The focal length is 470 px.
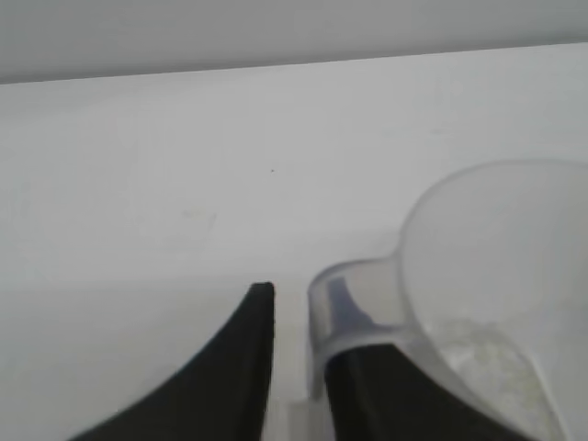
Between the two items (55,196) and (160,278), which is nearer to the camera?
(160,278)

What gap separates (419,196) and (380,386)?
0.504 feet

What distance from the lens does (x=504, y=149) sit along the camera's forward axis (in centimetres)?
24.2

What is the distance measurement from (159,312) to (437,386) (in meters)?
0.125

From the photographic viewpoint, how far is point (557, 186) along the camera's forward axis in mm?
220

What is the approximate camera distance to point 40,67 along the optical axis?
0.324 m

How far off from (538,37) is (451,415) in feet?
1.116

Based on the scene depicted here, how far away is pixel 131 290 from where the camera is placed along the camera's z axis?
0.185m

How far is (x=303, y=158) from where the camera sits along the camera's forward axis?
0.243m

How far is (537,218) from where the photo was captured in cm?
20.5

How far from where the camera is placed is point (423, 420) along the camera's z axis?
6.5 centimetres

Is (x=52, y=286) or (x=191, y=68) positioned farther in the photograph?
(x=191, y=68)

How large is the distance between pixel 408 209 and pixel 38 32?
10.40 inches

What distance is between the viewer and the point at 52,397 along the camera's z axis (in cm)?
15.4

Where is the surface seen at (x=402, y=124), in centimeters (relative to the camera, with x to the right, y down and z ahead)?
(5.7, -4.6, 26.2)

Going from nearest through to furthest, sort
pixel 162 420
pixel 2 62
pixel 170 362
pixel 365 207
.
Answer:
pixel 162 420 → pixel 170 362 → pixel 365 207 → pixel 2 62

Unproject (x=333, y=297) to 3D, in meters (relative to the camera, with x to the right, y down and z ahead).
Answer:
(0.008, 0.020, 0.109)

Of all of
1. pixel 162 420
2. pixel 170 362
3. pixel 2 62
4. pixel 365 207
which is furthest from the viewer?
pixel 2 62

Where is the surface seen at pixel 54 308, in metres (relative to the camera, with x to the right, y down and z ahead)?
(-0.092, 0.038, 0.180)

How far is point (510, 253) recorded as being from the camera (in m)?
0.192

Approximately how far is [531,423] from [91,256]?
6.75 inches

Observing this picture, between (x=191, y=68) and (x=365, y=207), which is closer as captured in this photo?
(x=365, y=207)

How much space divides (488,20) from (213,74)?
0.190m
